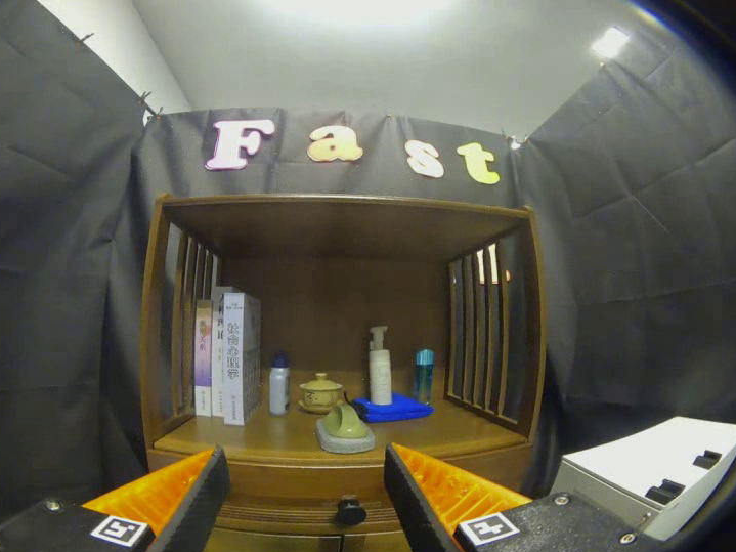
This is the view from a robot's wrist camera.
[request] which is nearer, the point at x=177, y=83 or the point at x=549, y=273
[reply] The point at x=549, y=273.
[request] What is the depth value of the point at x=115, y=399?
[reply] Around 0.751 m.
[request] need distance the point at x=339, y=412 to the point at x=115, y=399
[reply] Around 0.832 m.
[request] Length of the straight line joining the point at x=549, y=273 and the point at x=321, y=117?
[reply] Around 1.280 m.
